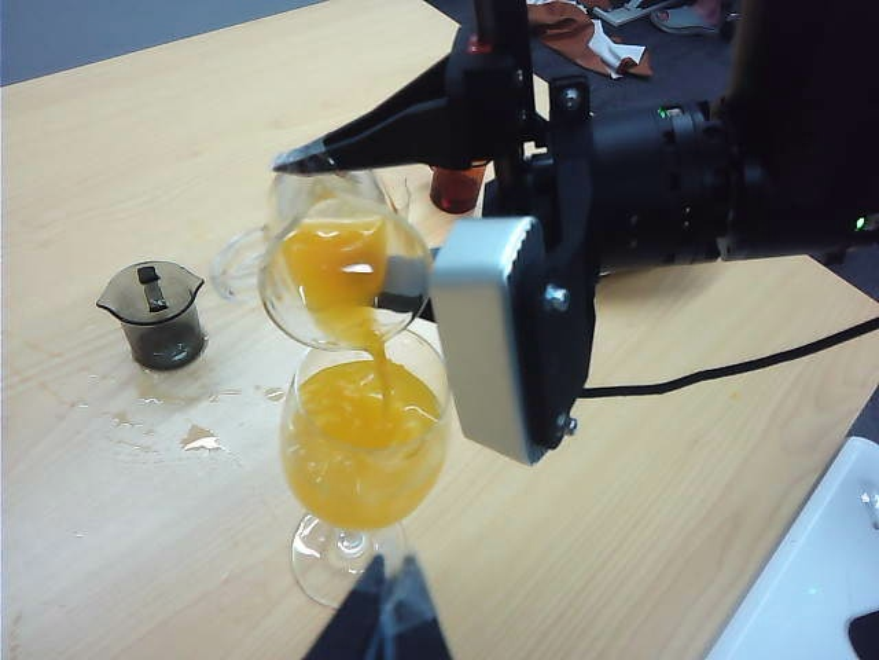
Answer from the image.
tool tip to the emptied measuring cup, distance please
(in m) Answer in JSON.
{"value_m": 0.435}
